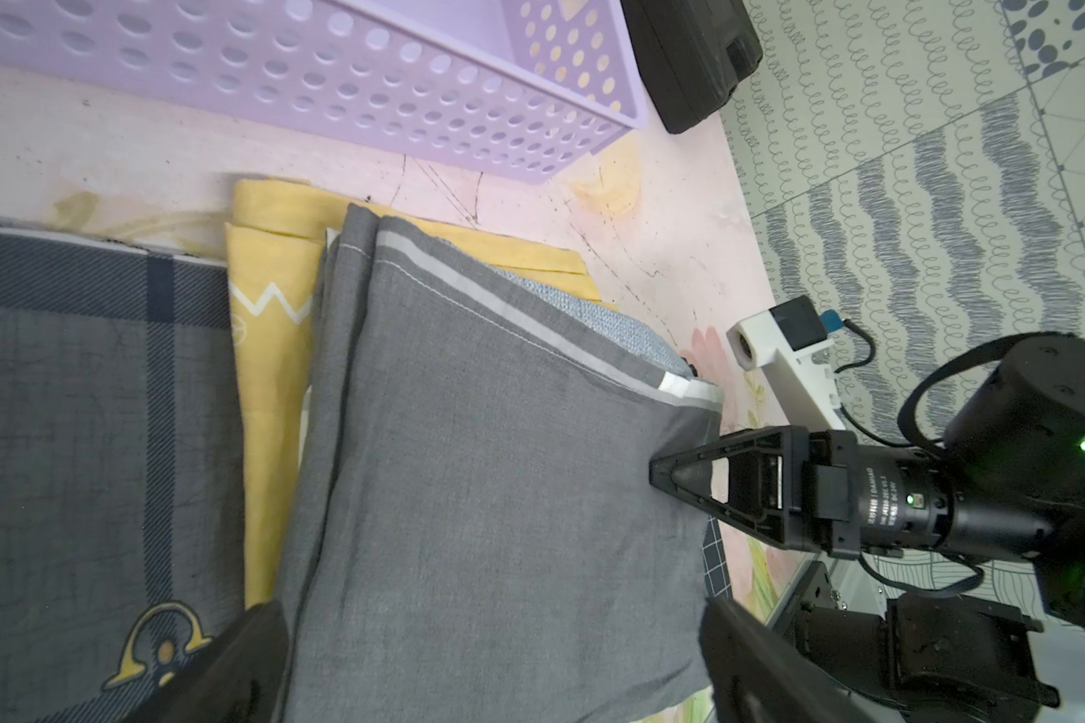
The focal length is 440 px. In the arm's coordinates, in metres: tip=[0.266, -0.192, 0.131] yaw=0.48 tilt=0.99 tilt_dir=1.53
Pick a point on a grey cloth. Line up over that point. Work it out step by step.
Grey cloth: pixel (490, 588)
Where the gripper would land: (363, 597)
Gap right in the picture ~ 0.056 m
Gap up in the picture ~ 0.000 m
Picture right, in the arm's axes = (cos(yaw), sin(yaw)) = (cos(0.48), sin(0.48)) = (0.887, 0.462)
Picture up, in the arm's axes = (-sin(yaw), cos(yaw)) = (-0.462, 0.887)
Move = gap right * picture right + gap up * picture up = 0.056 * (0.887, 0.462) + 0.000 * (-0.462, 0.887) = (0.050, 0.026) m
Goal = tip + move = (0.266, -0.192) + (0.050, 0.026) = (0.316, -0.166) m
Distance to move = sqrt(0.050**2 + 0.026**2) = 0.056 m
Lined up already (within 0.02 m)? 0.056 >= 0.02, so no
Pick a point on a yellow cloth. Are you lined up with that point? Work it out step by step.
Yellow cloth: pixel (285, 216)
Where the gripper would land: (363, 597)
Gap right in the picture ~ -0.043 m
Gap up in the picture ~ 0.135 m
Picture right, in the arm's axes = (cos(yaw), sin(yaw)) = (cos(0.48), sin(0.48)) = (0.887, 0.462)
Picture up, in the arm's axes = (-sin(yaw), cos(yaw)) = (-0.462, 0.887)
Move = gap right * picture right + gap up * picture up = -0.043 * (0.887, 0.462) + 0.135 * (-0.462, 0.887) = (-0.101, 0.100) m
Goal = tip + move = (0.266, -0.192) + (-0.101, 0.100) = (0.165, -0.092) m
Distance to move = sqrt((-0.101)**2 + 0.100**2) = 0.142 m
Lined up (within 0.02 m)? 0.142 >= 0.02, so no
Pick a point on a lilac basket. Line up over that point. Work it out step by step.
Lilac basket: pixel (490, 82)
Where the gripper would land: (363, 597)
Gap right in the picture ~ 0.024 m
Gap up in the picture ~ 0.204 m
Picture right, in the arm's axes = (cos(yaw), sin(yaw)) = (cos(0.48), sin(0.48)) = (0.887, 0.462)
Picture up, in the arm's axes = (-sin(yaw), cos(yaw)) = (-0.462, 0.887)
Move = gap right * picture right + gap up * picture up = 0.024 * (0.887, 0.462) + 0.204 * (-0.462, 0.887) = (-0.073, 0.192) m
Goal = tip + move = (0.266, -0.192) + (-0.073, 0.192) = (0.193, 0.000) m
Distance to move = sqrt((-0.073)**2 + 0.192**2) = 0.205 m
Lined up already (within 0.02 m)? 0.205 >= 0.02, so no
